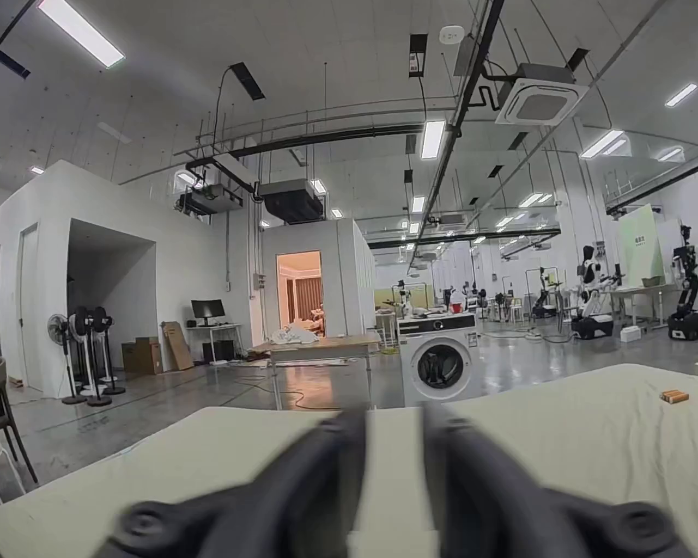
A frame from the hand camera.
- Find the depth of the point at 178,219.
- 5.71 m
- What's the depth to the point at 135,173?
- 7.34 m
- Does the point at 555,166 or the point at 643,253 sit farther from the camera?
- the point at 555,166
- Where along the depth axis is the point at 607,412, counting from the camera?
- 0.66 m
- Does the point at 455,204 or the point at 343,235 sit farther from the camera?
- the point at 455,204
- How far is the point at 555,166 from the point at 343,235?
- 5.75 m
